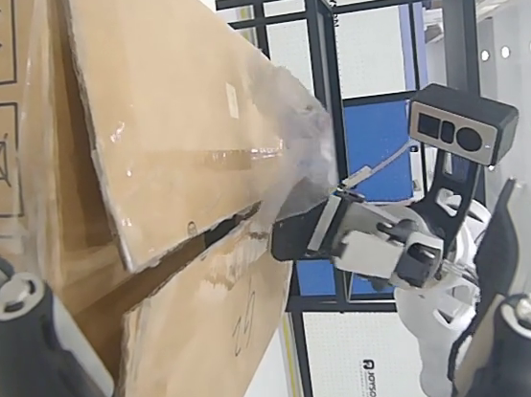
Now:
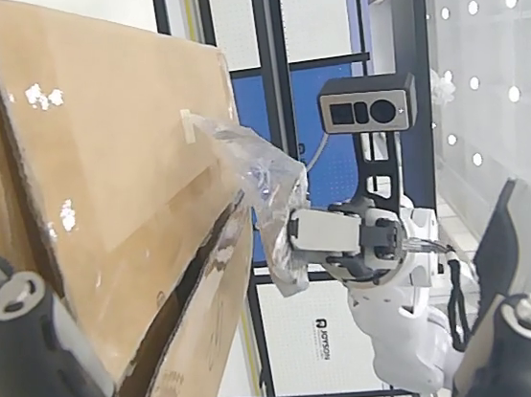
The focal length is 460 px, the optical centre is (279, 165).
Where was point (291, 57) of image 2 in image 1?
[345, 94]
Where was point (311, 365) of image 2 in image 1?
out of view
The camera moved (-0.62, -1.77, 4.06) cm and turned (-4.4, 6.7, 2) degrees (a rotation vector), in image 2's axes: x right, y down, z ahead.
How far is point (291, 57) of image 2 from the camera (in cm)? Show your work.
Same point in image 1: (345, 94)
Lens distortion: small
Corrected for the turn = (345, 94) rotated by (4.4, -6.7, -2) degrees = (288, 57)
Disparity in x = 288 - 291 = -3 px, too small to triangulate
Depth ~ 312.7 cm
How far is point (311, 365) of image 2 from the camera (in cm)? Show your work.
Same point in image 1: out of view, so can't triangulate
Depth ~ 355.9 cm
